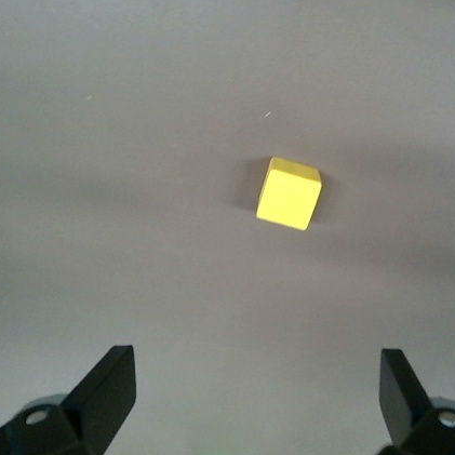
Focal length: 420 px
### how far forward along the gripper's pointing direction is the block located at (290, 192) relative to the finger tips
0.229 m

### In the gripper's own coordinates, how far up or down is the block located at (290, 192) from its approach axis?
Up 0.047 m

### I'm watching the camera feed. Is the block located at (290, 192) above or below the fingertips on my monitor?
Above

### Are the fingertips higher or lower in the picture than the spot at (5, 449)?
Higher

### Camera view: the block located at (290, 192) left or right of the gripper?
Right

